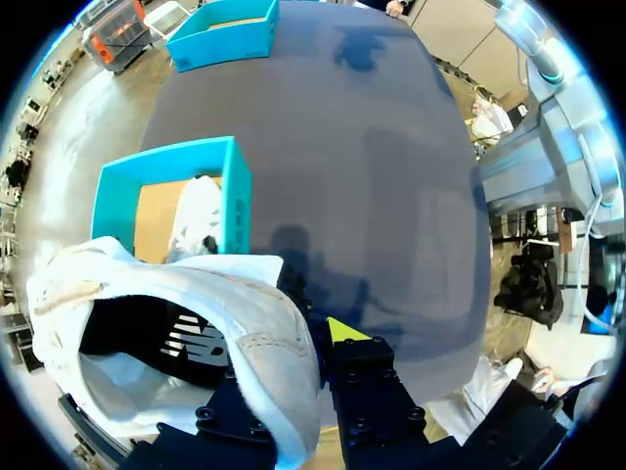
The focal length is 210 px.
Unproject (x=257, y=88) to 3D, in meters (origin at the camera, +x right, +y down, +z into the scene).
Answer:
(-0.136, -0.383, 0.409)

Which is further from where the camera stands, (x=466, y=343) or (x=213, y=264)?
(x=466, y=343)

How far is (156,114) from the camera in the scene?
379mm

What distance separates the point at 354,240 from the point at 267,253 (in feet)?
0.55

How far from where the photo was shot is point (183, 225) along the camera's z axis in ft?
0.92

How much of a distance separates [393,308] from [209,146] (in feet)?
1.48

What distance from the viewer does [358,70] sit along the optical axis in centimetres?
44.3

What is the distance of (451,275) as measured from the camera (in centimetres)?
41.3

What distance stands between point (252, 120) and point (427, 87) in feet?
1.89

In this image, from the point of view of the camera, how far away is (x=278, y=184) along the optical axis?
393 mm

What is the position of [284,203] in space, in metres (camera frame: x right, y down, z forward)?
(-0.052, -0.070, 0.391)

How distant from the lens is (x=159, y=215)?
356 mm

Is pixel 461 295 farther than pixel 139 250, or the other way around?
pixel 461 295

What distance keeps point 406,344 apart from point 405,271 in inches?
6.68

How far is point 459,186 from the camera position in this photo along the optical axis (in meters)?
0.44

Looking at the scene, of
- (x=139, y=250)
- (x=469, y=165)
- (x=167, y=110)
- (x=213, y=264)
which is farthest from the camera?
(x=469, y=165)

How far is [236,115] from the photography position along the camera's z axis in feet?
1.30
